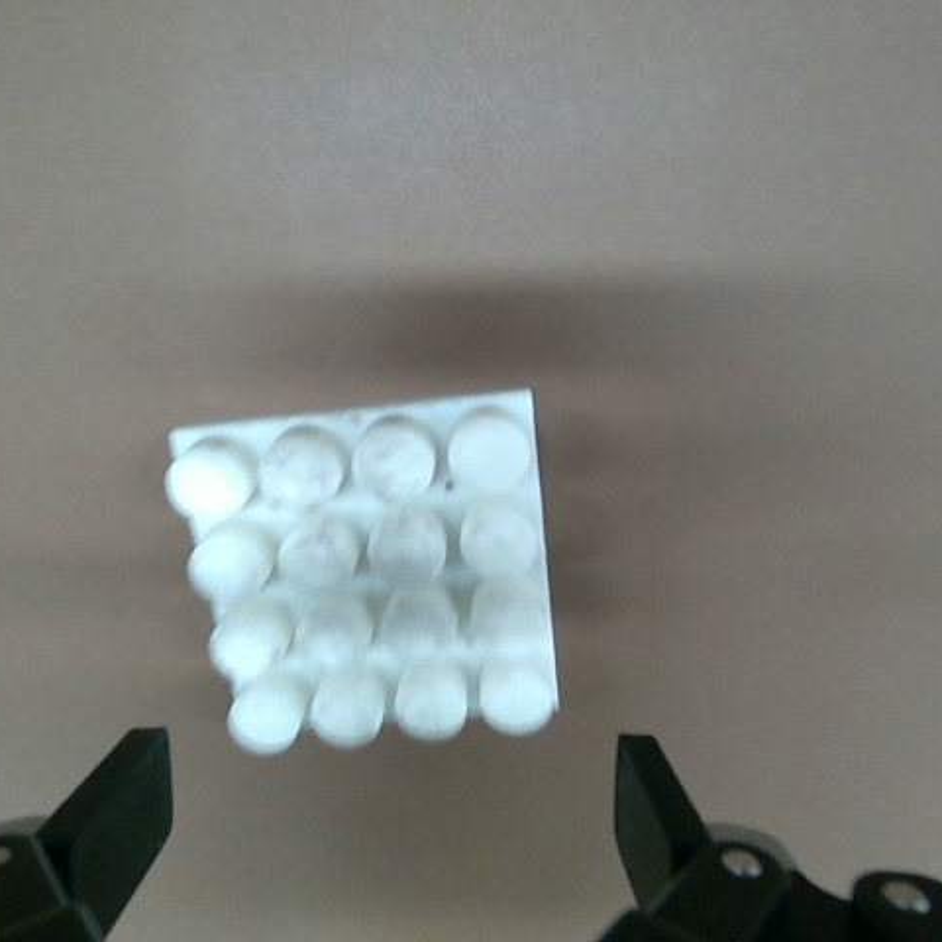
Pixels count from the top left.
Query: distance gripper fingertips→the block? A rough figure will do.
Result: Approximately 0.12 m.
